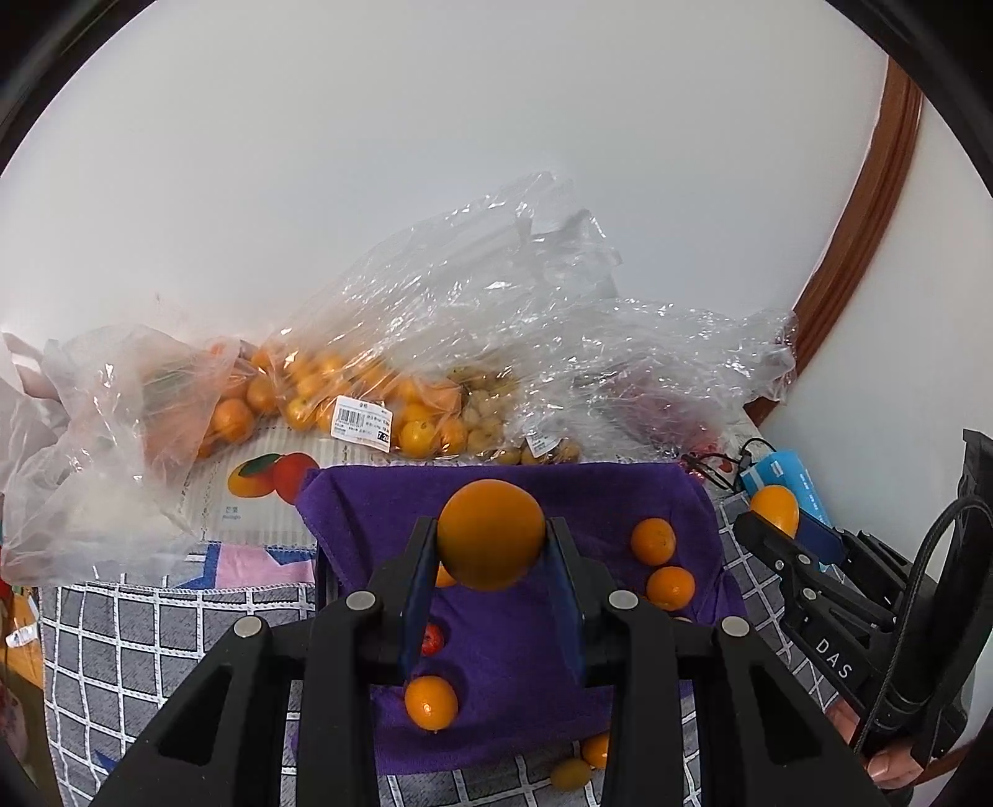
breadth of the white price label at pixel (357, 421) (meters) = 0.037
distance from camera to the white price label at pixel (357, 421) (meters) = 0.306
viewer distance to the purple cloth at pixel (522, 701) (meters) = 0.211
